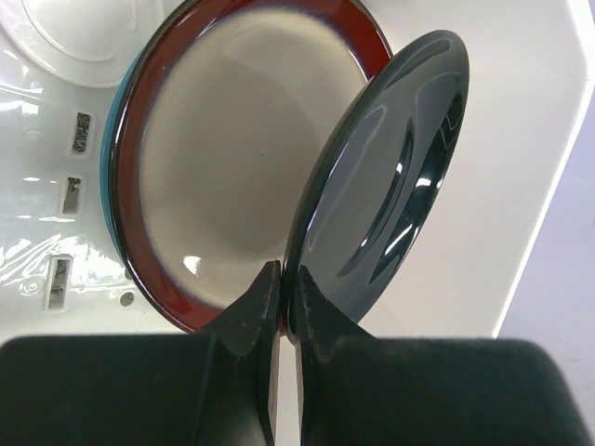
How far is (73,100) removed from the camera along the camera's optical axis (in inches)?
6.78

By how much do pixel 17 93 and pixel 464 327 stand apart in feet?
1.052

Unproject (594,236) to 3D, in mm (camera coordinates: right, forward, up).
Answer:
(495, 585, -16)

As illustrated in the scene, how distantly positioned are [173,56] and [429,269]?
257 mm

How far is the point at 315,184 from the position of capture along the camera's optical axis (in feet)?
0.397

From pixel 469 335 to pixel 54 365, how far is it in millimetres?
310

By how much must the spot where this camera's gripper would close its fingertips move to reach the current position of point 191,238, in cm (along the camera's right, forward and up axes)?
(-4.7, 3.2, 1.2)

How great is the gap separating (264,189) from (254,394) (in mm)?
144

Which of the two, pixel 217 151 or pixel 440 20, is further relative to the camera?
pixel 440 20

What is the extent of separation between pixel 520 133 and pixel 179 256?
251mm

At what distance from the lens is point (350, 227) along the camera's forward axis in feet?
0.590

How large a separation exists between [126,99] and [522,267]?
0.281 metres

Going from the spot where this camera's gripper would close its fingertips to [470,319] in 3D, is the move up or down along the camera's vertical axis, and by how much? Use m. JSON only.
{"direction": "down", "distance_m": 0.055}

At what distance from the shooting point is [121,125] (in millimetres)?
138

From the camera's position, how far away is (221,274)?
0.200 metres

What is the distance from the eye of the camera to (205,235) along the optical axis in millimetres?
186

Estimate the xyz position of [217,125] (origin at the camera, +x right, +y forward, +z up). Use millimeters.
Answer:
(-35, 172, 47)

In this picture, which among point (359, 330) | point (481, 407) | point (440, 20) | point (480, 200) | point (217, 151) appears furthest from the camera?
point (480, 200)

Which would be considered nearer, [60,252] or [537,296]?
[60,252]

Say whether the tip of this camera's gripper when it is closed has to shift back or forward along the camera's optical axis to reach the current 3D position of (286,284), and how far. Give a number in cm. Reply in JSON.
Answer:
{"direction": "back", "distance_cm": 2.1}

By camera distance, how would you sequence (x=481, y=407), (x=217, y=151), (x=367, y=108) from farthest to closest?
(x=217, y=151), (x=367, y=108), (x=481, y=407)

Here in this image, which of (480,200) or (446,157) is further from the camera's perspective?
(480,200)

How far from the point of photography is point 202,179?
6.92 inches

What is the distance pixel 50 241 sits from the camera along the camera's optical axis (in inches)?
7.28

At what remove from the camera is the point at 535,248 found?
64.8 centimetres

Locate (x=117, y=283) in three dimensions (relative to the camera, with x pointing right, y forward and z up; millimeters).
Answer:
(-102, 215, -34)

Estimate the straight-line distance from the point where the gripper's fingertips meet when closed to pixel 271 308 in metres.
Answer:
0.050
